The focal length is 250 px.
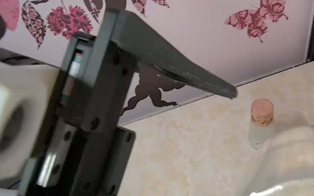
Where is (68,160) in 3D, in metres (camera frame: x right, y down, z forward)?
(-0.053, 0.037, 0.174)

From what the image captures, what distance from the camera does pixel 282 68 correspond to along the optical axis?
758 mm

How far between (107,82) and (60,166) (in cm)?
5.7

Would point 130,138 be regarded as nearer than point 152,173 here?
Yes

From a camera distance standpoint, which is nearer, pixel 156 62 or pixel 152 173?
pixel 156 62

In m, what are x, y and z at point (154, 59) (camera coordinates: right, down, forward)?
(0.000, -0.022, 0.163)

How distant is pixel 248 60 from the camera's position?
730mm

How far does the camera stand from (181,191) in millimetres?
549

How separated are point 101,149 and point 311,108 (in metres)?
0.594

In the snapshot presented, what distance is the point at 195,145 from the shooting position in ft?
2.042

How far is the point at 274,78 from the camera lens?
2.279 ft

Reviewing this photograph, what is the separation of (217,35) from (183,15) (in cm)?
10.7

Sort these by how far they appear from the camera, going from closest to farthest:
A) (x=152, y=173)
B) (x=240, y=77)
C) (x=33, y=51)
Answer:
(x=152, y=173)
(x=33, y=51)
(x=240, y=77)

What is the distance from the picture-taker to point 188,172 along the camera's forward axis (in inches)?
22.70

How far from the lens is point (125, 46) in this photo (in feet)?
0.522

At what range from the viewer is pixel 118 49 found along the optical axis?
0.557 feet

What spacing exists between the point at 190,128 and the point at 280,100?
25.8 centimetres

